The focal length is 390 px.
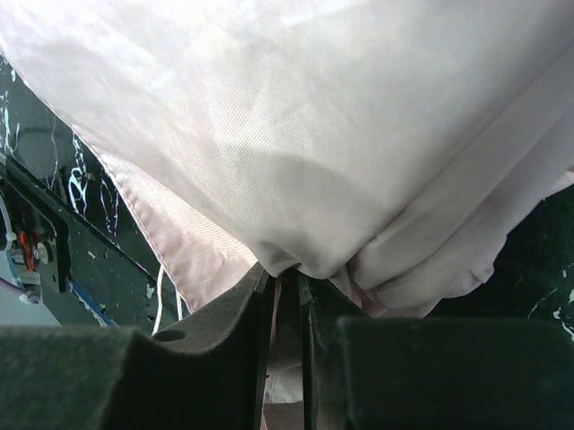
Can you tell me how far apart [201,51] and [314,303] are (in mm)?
74

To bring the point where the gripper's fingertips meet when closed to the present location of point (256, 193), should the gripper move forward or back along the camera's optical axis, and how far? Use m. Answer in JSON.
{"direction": "back", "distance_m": 0.038}

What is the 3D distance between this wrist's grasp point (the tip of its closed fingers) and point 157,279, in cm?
11.9

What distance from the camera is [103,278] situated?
291mm

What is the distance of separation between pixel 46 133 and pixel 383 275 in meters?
0.287

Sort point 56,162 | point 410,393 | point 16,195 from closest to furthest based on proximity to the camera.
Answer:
point 410,393 → point 56,162 → point 16,195

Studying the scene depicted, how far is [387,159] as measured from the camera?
0.295 feet

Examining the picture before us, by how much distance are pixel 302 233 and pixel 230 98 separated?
42 millimetres

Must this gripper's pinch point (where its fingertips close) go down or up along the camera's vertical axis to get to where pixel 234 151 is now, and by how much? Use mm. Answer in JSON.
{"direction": "up", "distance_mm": 37}

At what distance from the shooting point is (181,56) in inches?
4.44

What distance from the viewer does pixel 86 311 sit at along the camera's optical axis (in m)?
0.319

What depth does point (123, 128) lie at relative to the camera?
139 mm

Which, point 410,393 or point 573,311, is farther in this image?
point 573,311

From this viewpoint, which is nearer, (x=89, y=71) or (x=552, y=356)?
(x=552, y=356)

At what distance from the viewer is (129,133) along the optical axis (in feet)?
0.454

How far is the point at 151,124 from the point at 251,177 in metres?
0.044

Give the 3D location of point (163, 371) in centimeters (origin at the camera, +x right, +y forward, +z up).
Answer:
(-1.3, 4.2, -1.7)

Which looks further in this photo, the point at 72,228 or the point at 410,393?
the point at 72,228

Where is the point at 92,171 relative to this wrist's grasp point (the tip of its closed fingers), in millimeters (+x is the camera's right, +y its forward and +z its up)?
(-126, 110, 48)

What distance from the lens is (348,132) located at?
92 mm

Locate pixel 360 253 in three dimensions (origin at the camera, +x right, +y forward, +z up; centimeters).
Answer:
(2.0, 10.7, -1.1)

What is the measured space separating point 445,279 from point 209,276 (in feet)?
0.339

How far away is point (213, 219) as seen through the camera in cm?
13.2

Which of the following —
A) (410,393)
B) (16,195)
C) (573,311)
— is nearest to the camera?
(410,393)

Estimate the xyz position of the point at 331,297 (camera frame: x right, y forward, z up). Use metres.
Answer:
(0.011, 0.098, -0.021)

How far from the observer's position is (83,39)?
13.2cm
